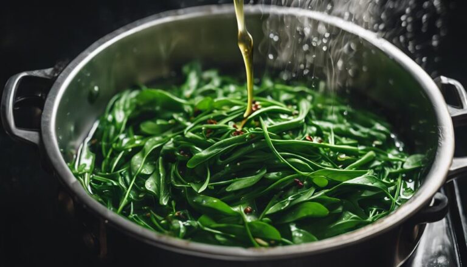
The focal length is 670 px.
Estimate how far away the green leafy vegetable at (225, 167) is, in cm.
49.0
